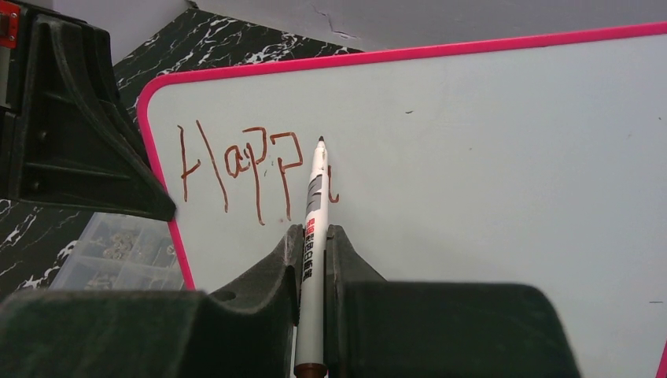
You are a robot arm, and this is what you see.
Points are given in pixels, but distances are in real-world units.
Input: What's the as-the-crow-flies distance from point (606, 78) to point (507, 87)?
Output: Best guess: 5.5 centimeters.
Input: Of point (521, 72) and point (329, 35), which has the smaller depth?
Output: Point (521, 72) is closest.
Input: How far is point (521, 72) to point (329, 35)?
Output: About 49.9 centimeters apart.
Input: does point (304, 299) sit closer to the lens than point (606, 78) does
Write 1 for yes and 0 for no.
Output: 1
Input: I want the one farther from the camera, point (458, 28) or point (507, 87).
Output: The more distant is point (458, 28).
